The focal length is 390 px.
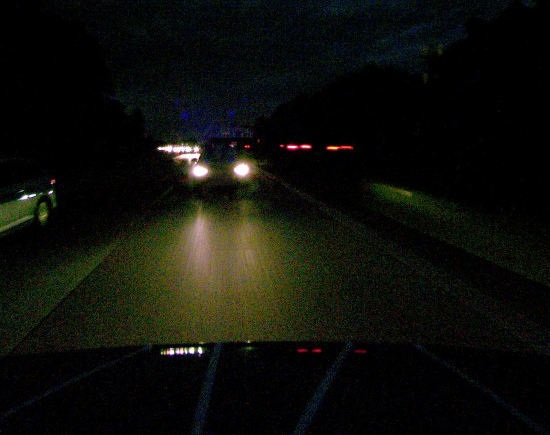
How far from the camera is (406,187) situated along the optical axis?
7437mm

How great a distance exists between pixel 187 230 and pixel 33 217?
9.13 feet

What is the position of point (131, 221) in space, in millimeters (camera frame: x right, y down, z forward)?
(-3195, 122, 8492)

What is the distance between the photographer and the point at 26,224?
20.5 feet

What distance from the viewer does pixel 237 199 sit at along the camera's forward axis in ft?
38.1

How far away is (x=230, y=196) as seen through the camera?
1227cm

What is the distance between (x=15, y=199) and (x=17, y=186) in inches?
19.3

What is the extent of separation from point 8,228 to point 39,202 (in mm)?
1105

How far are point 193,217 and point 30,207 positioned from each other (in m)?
3.47

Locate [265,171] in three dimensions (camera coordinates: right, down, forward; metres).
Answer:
(-0.59, -2.61, 22.30)

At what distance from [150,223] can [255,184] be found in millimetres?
7740

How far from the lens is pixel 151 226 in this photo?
7.90m

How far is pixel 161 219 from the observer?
8609mm

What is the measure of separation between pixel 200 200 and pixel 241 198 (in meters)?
1.29

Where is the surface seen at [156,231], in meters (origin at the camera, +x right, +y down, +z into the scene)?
(-2.33, 0.29, 7.53)

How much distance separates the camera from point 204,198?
39.1ft

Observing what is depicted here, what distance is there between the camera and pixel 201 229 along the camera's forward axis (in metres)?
7.68

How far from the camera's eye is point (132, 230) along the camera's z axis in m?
7.59
